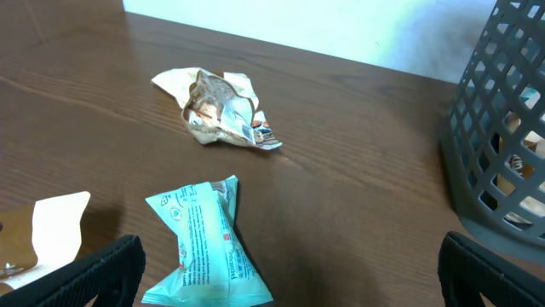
### Check which of the surface at (39, 77) and the surface at (233, 199) is farther from the camera.
A: the surface at (233, 199) B: the surface at (39, 77)
B

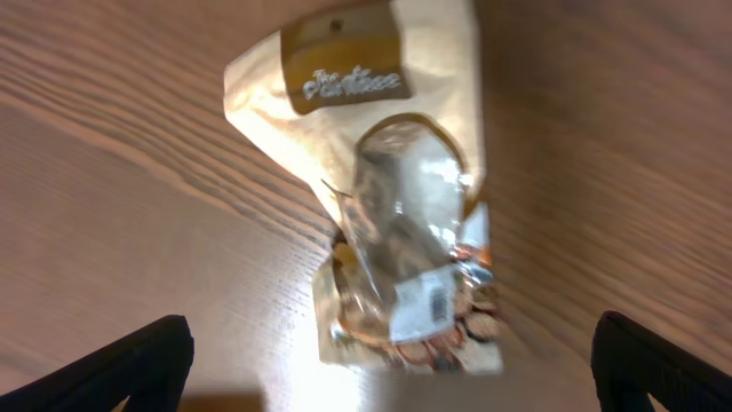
### Check which of the surface at (141, 89) and the surface at (349, 280) is farther from the camera.
A: the surface at (141, 89) B: the surface at (349, 280)
A

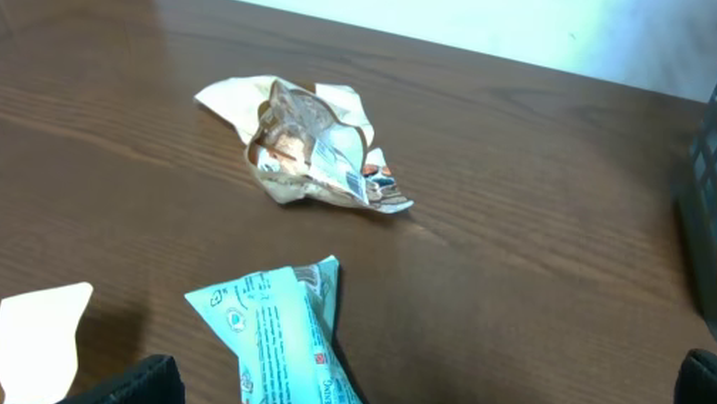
### Check which of the surface at (443, 243) and the surface at (344, 389) is farther from the camera.
A: the surface at (443, 243) B: the surface at (344, 389)
A

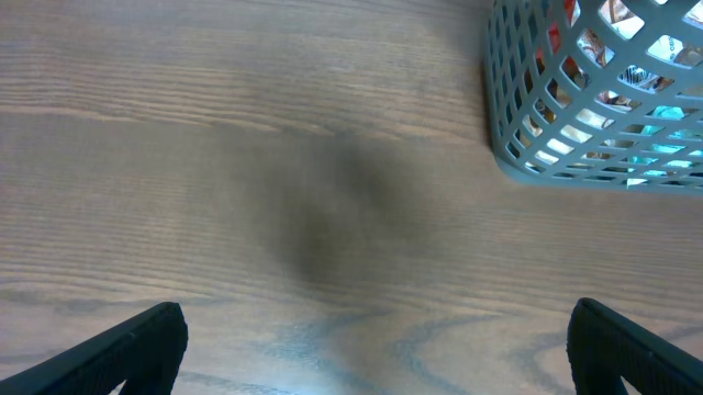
### Check which of the surface at (422, 210) and the surface at (659, 105) is farther from the camera.
A: the surface at (422, 210) B: the surface at (659, 105)
A

